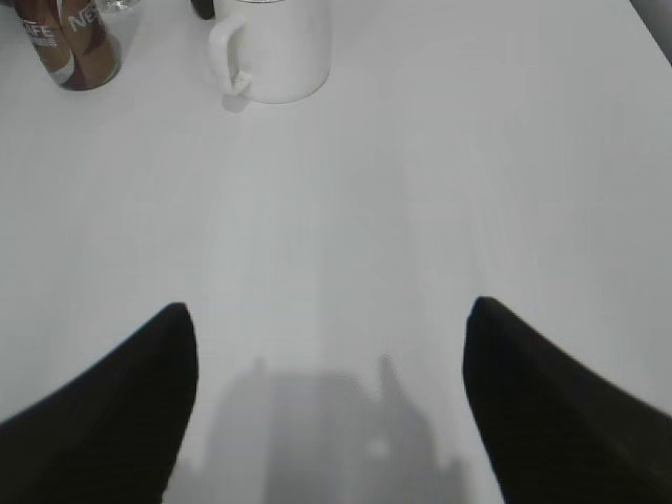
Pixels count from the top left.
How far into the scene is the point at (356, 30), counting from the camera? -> Roughly 472 millimeters.
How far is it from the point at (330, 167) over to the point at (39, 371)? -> Roughly 221 millimeters.
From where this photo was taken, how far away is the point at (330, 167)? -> Roughly 376 millimeters.
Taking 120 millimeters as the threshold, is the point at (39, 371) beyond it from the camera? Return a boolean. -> True
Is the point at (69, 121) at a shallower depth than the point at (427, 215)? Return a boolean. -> False
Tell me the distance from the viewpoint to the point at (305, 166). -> Roughly 377 millimeters.
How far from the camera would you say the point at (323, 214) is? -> Roughly 352 millimeters.
